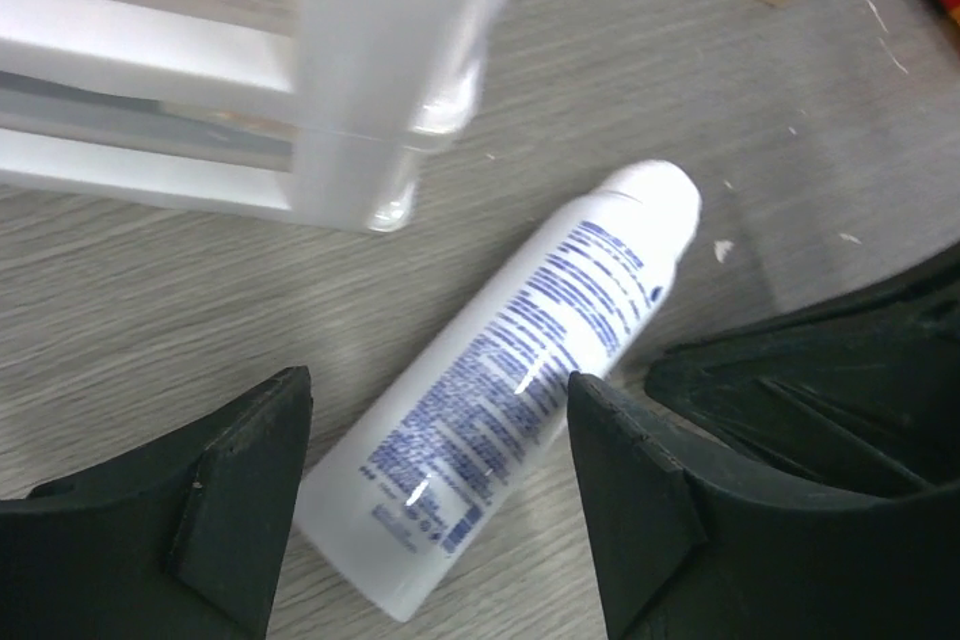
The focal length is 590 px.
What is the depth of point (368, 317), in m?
0.183
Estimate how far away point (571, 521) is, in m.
0.189
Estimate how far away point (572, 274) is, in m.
0.157
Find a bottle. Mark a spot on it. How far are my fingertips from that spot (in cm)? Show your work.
Where the fingertips would meet: at (437, 388), depth ≈ 14.9 cm
Bottle: at (416, 476), depth ≈ 13.8 cm
Ahead = object depth - fingertip depth = 13.8 - 14.9 = -1.1 cm
Right of the fingertips ≈ -0.5 cm
Down from the fingertips ≈ 1.9 cm
Distance = sqrt(ahead^2 + right^2 + down^2) = sqrt((-1.1)^2 + (-0.5)^2 + 1.9^2) = 2.3 cm
